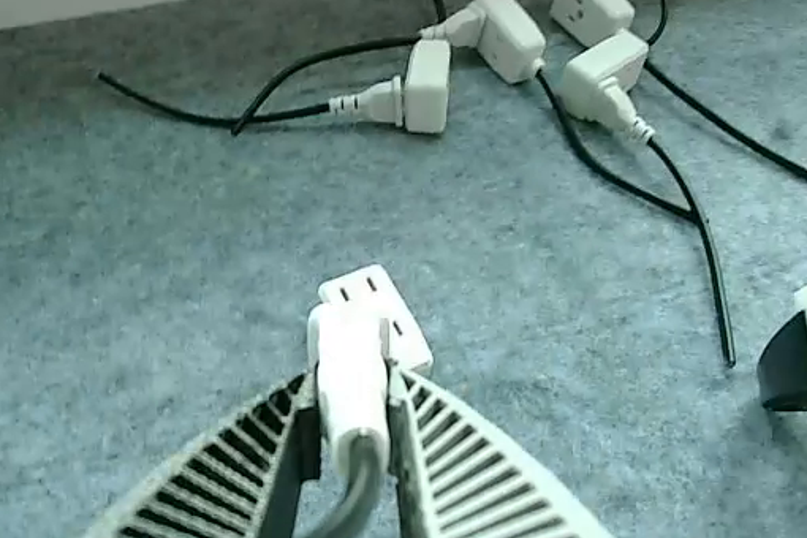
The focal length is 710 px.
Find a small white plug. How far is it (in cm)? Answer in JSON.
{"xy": [600, 76], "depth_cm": 36.5}
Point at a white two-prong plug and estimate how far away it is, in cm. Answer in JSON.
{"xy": [491, 24], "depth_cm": 39.2}
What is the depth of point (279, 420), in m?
0.114
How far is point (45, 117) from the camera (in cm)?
37.4
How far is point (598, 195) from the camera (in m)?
0.349
